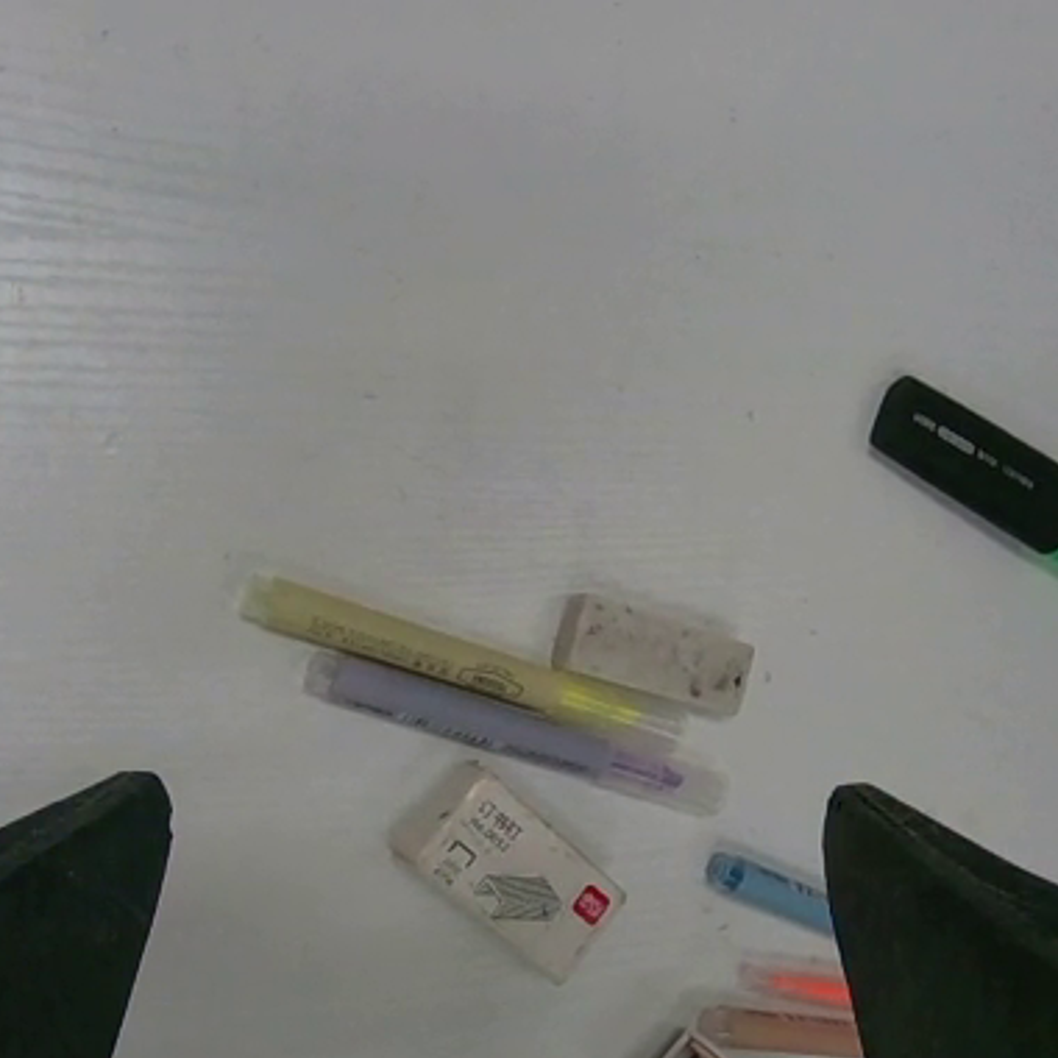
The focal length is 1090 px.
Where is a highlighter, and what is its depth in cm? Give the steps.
Location: (1020, 491)
Endpoints: (986, 523), (1031, 449)
Apparent size = √((1031 − 986)² + (523 − 449)²) = 87 px
Real size ≈ 2.6 cm
Distance = focal length × real size ÷ apparent size = 1090 × 2.6 ÷ 87 = 32.6 cm
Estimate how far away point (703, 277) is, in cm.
29.5
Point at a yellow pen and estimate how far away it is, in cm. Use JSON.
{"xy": [327, 619], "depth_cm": 25.5}
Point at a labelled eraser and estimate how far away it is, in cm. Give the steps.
Location: (686, 661)
Endpoints: (642, 691), (666, 614)
Apparent size = √((666 − 642)² + (691 − 614)²) = 81 px
Real size ≈ 2.1 cm
Distance = focal length × real size ÷ apparent size = 1090 × 2.1 ÷ 81 = 28.3 cm
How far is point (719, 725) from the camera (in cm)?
30.7
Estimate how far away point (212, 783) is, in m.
0.26
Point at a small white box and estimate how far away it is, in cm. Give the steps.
Location: (469, 839)
Endpoints: (426, 798), (592, 938)
Apparent size = √((592 − 426)² + (938 − 798)²) = 217 px
Real size ≈ 5.6 cm
Distance = focal length × real size ÷ apparent size = 1090 × 5.6 ÷ 217 = 28.1 cm
